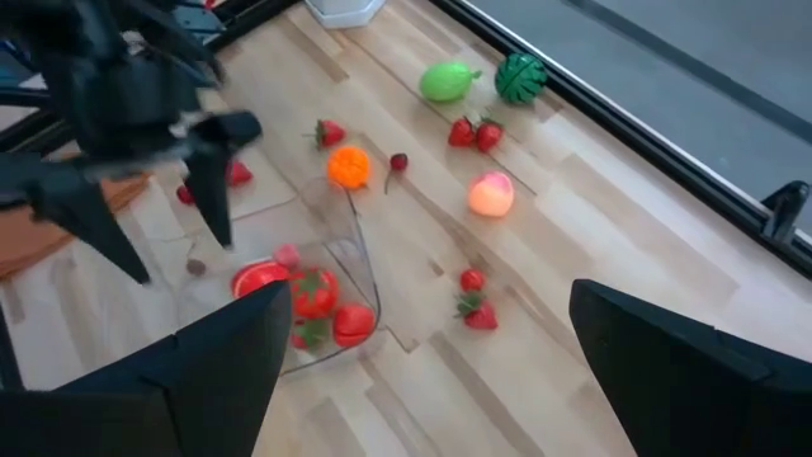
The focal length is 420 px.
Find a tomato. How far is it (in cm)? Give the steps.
Position in the image: (314, 283)
Endpoints: (312, 268), (318, 317)
Size in the image = √((318 - 312)² + (317 - 268)²) = 49 px
Real size ≈ 5.1 cm
Depth = focal length · real size / size in the image = 420 · 5.1 / 49 = 43.7 cm
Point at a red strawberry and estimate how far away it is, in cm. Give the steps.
Position in the image: (489, 132)
Endpoints: (478, 149), (496, 123)
Size in the image = √((496 - 478)² + (149 - 123)²) = 32 px
Real size ≈ 3.7 cm
Depth = focal length · real size / size in the image = 420 · 3.7 / 32 = 48.6 cm
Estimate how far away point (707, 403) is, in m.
0.067
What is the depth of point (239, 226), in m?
0.520
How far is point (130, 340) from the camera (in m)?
0.471
